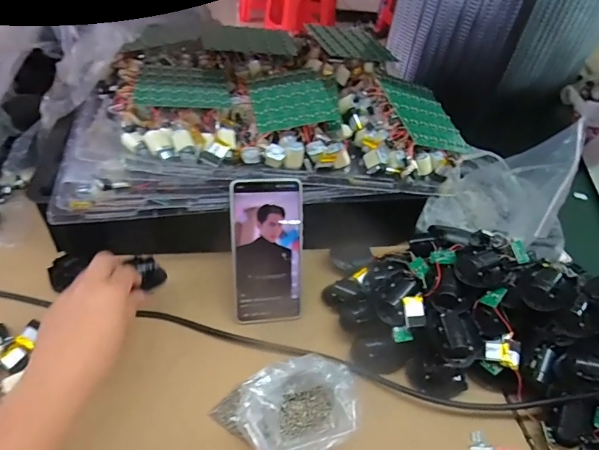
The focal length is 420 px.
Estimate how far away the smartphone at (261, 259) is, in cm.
47.6
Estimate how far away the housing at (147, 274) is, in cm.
45.3
